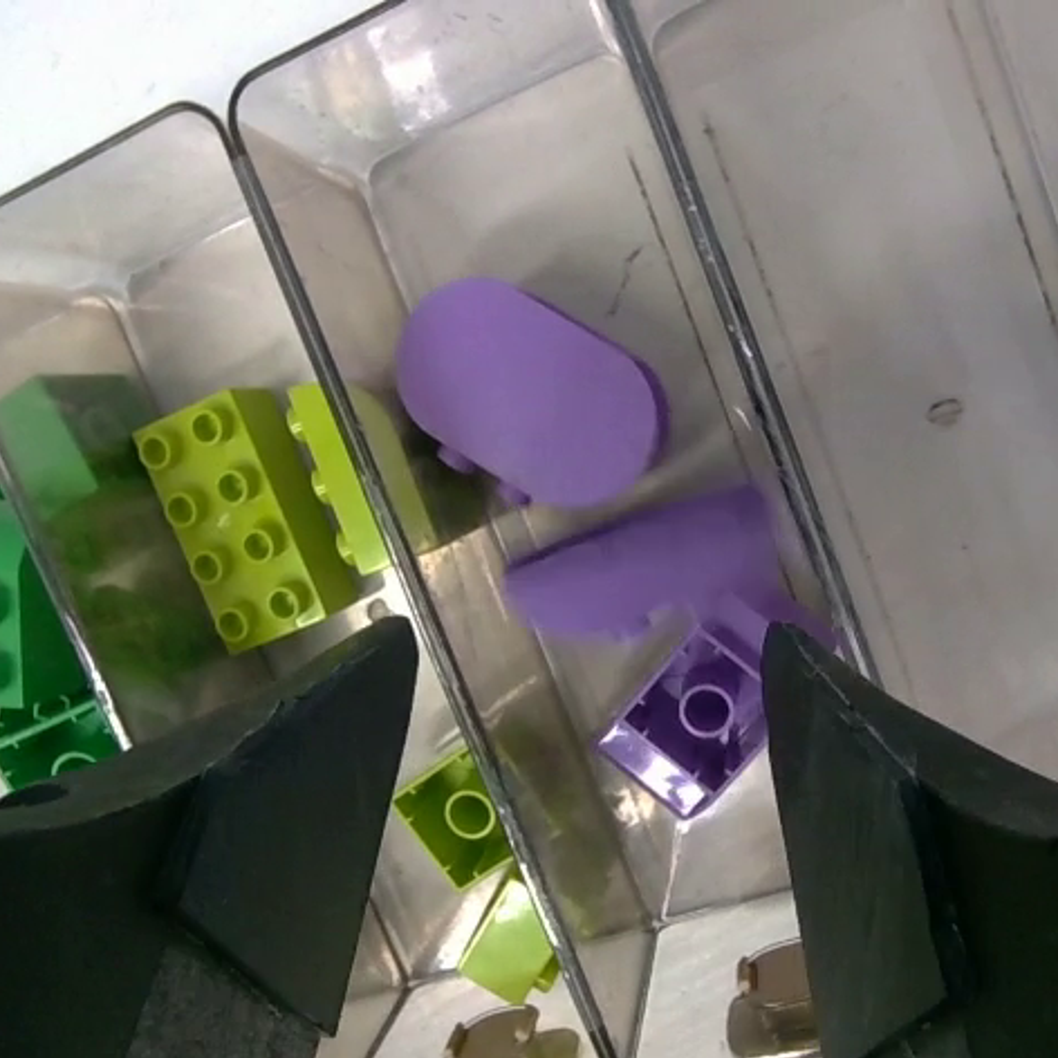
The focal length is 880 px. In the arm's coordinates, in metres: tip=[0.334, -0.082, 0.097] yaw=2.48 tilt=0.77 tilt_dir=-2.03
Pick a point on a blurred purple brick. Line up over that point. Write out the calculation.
Blurred purple brick: at (644, 563)
Spot straight below the gripper: (645, 578)
Offset right in the picture ≈ -0.001 m
Offset up in the picture ≈ 0.003 m
Picture right, in the arm's axes = (cos(yaw), sin(yaw)) = (cos(2.48), sin(2.48)) = (-0.789, 0.614)
Picture up, in the arm's axes = (-sin(yaw), cos(yaw)) = (-0.614, -0.789)
Move = offset right * picture right + offset up * picture up = -0.001 * (-0.789, 0.614) + 0.003 * (-0.614, -0.789) = (-0.001, -0.003) m
Target = tip + move = (0.334, -0.082) + (-0.001, -0.003) = (0.333, -0.085) m
Distance to move = sqrt((-0.001)^2 + (-0.003)^2) = 0.003 m
Lined up before moving (within 0.02 m)? 0.003 < 0.02, so yes
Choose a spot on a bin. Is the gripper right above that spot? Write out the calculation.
Bin: at (557, 182)
Spot straight below the gripper: (645, 578)
Offset right in the picture ≈ -0.027 m
Offset up in the picture ≈ 0.096 m
Picture right, in the arm's axes = (cos(yaw), sin(yaw)) = (cos(2.48), sin(2.48)) = (-0.789, 0.614)
Picture up, in the arm's axes = (-sin(yaw), cos(yaw)) = (-0.614, -0.789)
Move = offset right * picture right + offset up * picture up = -0.027 * (-0.789, 0.614) + 0.096 * (-0.614, -0.789) = (-0.038, -0.092) m
Target = tip + move = (0.334, -0.082) + (-0.038, -0.092) = (0.296, -0.174) m
Distance to move = sqrt((-0.038)^2 + (-0.092)^2) = 0.100 m
Lined up (within 0.02 m)? 0.100 >= 0.02, so no
